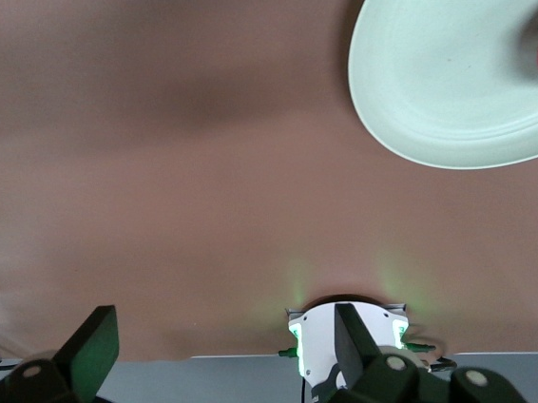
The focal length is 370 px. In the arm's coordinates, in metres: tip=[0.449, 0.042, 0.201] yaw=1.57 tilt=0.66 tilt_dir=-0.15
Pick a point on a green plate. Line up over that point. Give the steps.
Green plate: pixel (449, 62)
Where the gripper would land: (260, 80)
Error right in the picture ~ 0.144 m
Error up in the picture ~ 0.025 m
Picture right, in the arm's axes = (cos(yaw), sin(yaw)) = (cos(1.57), sin(1.57)) = (0.001, 1.000)
Picture up, in the arm's axes = (-sin(yaw), cos(yaw)) = (-1.000, 0.001)
Move = error right * picture right + error up * picture up = 0.144 * (0.001, 1.000) + 0.025 * (-1.000, 0.001) = (-0.025, 0.144) m
New position = tip + move = (0.449, 0.042) + (-0.025, 0.144) = (0.424, 0.186) m
Length of the move = sqrt((-0.025)**2 + 0.144**2) = 0.146 m
Lined up before the move (within 0.02 m)? 0.146 >= 0.02, so no
